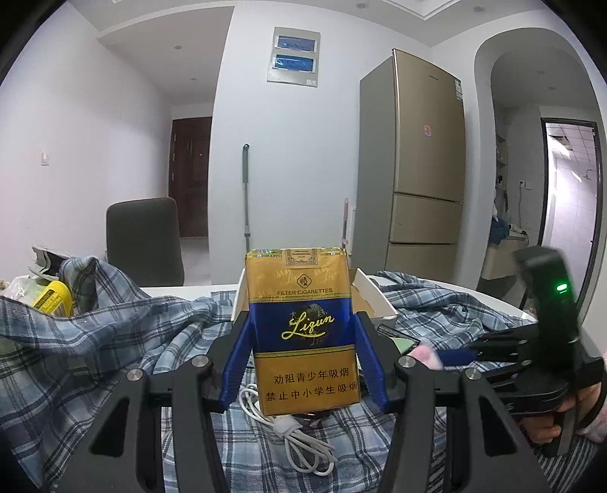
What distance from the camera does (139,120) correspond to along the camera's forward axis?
208.1 cm

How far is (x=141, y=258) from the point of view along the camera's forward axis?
88.9cm

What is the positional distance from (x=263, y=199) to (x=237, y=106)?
25.49 inches

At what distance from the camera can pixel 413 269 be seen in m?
1.208

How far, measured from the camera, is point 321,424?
0.191 m

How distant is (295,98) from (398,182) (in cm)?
87.2

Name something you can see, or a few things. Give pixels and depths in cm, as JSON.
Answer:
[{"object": "glossy gold-and-blue cigarette pack", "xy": [304, 330], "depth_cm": 11.2}]

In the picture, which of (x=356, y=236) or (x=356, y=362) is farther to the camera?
(x=356, y=236)

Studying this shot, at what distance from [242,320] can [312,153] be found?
146.7 cm

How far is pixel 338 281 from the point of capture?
4.79 inches

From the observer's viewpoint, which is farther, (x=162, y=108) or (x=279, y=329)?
(x=162, y=108)

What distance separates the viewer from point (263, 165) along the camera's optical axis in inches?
53.56

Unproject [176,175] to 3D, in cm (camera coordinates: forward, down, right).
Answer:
(352.6, -144.0, -224.6)

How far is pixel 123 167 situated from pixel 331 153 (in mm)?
2364

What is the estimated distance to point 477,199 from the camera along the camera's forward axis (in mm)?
1261

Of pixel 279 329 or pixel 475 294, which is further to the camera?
pixel 475 294

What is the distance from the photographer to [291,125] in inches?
51.91

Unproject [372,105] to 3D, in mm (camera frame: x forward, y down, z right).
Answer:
(1162, -914, 421)
